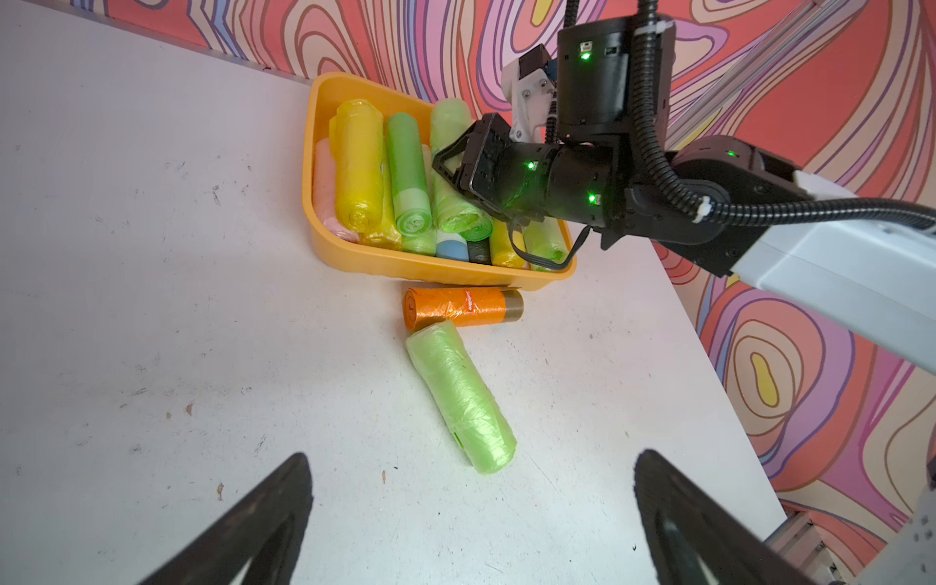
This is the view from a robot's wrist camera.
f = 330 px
Please tell me the depth of the loose green roll located at x=461, y=400 as seen from the camera.
Approx. 0.316 meters

Distance of the orange roll located at x=456, y=306 from the lens?
Approx. 0.367 meters

Roughly how far is the loose green roll located at x=461, y=400 from the orange roll located at x=456, y=306 in the actual scene?
Approx. 0.097 meters

Looking at this photo, what's the depth of the table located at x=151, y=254?
Approx. 0.287 meters

Give me the longest visible dimension of the orange roll located at x=456, y=306.
Approx. 0.150 meters

